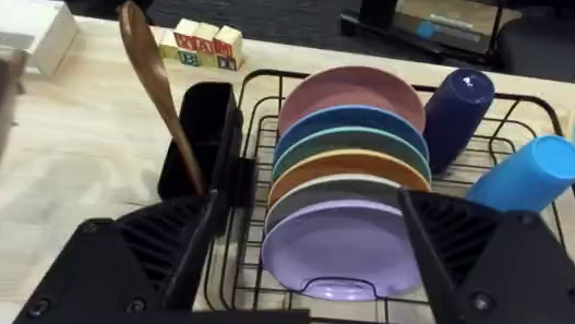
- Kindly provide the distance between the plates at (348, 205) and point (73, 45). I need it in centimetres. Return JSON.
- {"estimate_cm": 55.4}
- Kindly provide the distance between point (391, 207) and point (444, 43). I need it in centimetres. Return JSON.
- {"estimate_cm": 169.7}
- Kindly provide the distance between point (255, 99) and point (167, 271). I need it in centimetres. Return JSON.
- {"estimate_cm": 49.3}
